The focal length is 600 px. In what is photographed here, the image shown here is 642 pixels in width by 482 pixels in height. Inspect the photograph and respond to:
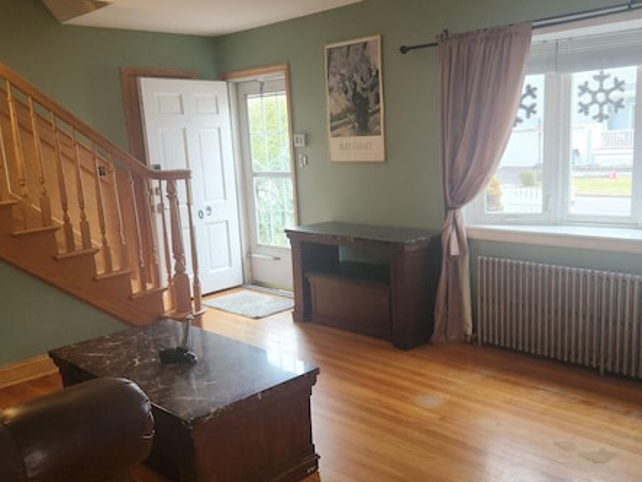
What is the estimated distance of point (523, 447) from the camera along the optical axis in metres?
2.66

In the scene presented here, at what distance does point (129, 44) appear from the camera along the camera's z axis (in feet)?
17.0

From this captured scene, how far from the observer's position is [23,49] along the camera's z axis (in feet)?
15.1

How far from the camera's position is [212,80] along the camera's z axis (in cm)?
577

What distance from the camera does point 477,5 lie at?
12.4 feet

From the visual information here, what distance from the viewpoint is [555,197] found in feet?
12.5

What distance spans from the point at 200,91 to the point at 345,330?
260cm

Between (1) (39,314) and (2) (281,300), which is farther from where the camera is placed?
(2) (281,300)

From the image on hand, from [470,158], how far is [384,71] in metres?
1.03

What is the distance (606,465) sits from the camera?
248cm

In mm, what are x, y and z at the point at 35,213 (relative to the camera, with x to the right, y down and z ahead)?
(-1870, -177, 4039)

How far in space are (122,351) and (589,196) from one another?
9.35 feet

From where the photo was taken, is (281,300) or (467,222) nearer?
(467,222)

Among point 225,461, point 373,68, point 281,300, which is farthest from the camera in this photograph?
point 281,300

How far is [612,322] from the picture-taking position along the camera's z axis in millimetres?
3308

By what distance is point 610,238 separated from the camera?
3333 millimetres

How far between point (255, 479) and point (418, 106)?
2.82 metres

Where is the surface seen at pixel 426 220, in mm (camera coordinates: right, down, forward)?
(767, -145, 4324)

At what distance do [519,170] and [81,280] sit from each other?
2.93m

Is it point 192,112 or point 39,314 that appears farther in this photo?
point 192,112

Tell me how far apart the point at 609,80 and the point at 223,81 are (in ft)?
11.4

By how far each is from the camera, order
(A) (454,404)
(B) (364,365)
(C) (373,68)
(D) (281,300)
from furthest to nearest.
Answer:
1. (D) (281,300)
2. (C) (373,68)
3. (B) (364,365)
4. (A) (454,404)

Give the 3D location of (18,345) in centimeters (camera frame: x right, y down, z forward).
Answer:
(-189, 66, 382)
